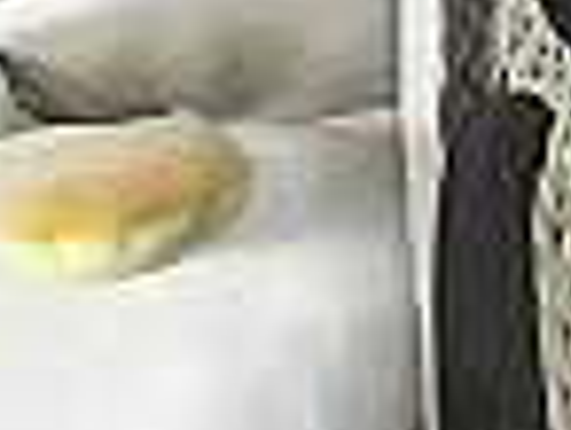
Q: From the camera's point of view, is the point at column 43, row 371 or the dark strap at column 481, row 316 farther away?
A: The point at column 43, row 371
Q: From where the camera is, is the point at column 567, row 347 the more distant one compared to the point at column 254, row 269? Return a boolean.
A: True
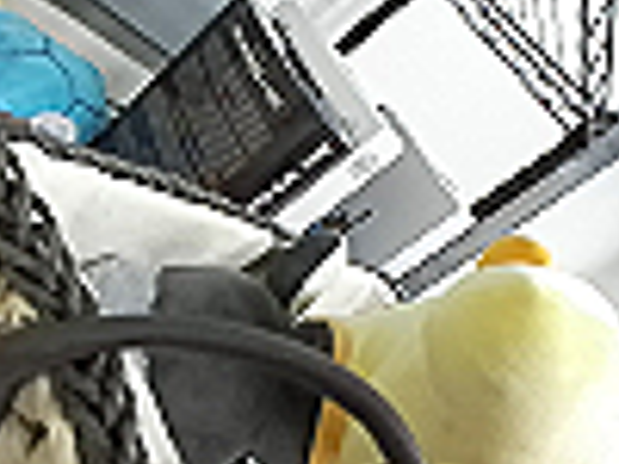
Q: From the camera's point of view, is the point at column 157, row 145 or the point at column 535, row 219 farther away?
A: The point at column 535, row 219
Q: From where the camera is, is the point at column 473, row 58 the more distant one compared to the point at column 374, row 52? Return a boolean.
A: True
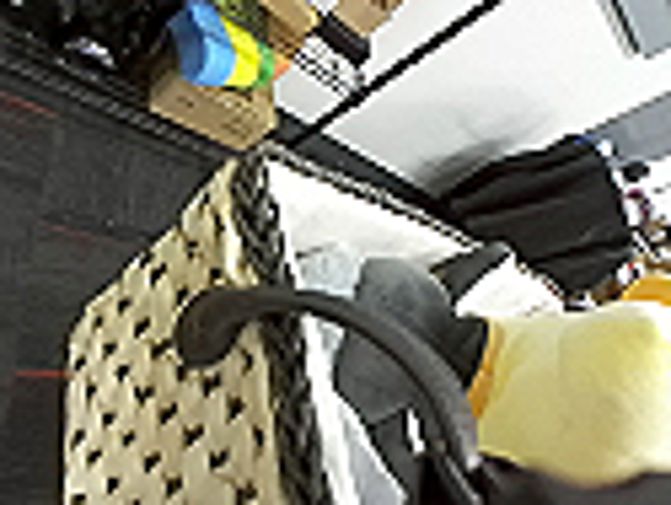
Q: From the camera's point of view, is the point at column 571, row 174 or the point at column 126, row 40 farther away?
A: The point at column 571, row 174
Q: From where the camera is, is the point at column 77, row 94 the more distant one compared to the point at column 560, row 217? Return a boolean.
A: False
